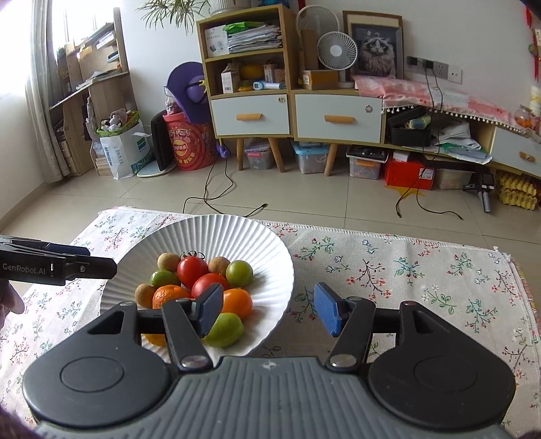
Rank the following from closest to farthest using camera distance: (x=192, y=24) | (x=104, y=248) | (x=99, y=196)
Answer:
(x=104, y=248) → (x=192, y=24) → (x=99, y=196)

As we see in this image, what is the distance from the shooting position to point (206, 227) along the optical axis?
1.020 feet

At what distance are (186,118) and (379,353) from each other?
128.5cm

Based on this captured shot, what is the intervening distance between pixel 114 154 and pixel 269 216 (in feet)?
3.716

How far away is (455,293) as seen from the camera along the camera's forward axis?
0.224m

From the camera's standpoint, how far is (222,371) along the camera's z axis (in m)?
0.052

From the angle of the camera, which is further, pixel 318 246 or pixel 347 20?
pixel 347 20

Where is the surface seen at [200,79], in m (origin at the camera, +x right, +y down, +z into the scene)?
(-0.337, -0.738, 1.048)

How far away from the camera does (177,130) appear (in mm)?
1214

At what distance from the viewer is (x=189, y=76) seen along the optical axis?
1.060m

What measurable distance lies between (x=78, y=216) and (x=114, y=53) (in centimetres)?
118.6

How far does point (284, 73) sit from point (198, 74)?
1.489 ft

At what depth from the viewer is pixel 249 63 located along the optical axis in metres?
1.024

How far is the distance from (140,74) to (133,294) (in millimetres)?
1659

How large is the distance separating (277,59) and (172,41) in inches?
26.20

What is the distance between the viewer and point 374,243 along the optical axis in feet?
0.996

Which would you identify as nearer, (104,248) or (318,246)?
(318,246)

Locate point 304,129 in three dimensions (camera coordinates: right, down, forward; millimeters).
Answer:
(154, -427, 1005)

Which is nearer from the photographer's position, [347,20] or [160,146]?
[347,20]

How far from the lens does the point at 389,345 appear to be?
200 millimetres

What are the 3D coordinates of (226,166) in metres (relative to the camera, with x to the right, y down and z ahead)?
(-0.215, -0.324, 1.262)

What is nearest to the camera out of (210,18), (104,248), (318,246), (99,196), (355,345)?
(355,345)

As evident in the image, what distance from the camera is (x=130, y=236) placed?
1.227 ft
